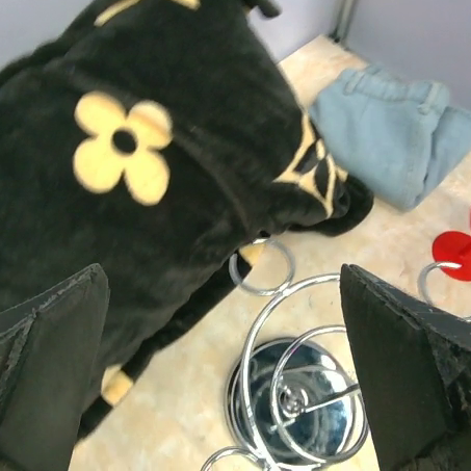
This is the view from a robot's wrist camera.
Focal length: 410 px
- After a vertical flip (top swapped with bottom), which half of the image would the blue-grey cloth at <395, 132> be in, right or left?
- right
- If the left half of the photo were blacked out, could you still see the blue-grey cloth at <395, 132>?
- yes
